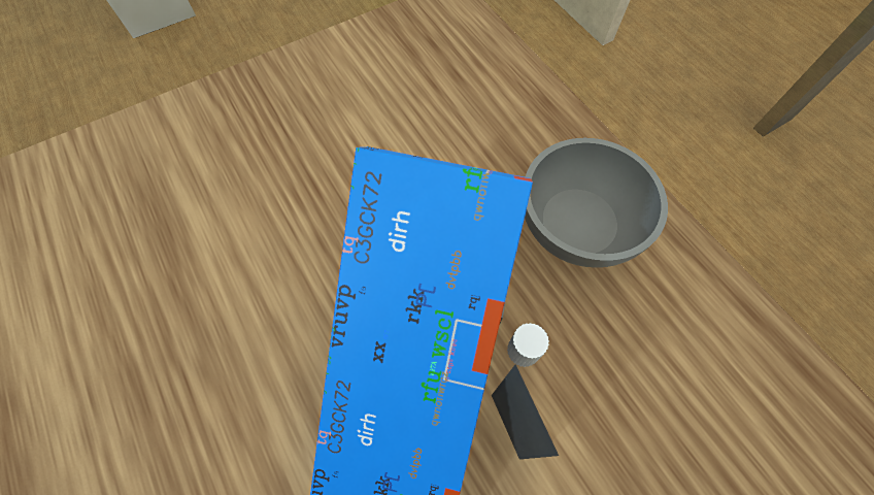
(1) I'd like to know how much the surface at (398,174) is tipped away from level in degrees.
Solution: 40
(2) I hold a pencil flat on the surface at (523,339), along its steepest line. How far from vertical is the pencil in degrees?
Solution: 90
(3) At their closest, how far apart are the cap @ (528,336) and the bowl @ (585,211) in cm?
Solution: 5.2
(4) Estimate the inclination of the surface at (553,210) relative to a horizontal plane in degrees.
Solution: 0
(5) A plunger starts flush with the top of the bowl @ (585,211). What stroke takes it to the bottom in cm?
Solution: 3.7
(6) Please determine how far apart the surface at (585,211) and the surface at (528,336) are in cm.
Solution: 12.3
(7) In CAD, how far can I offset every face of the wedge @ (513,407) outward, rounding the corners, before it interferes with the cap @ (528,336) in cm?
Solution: 1.2
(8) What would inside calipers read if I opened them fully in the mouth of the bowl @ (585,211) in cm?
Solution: 9.1
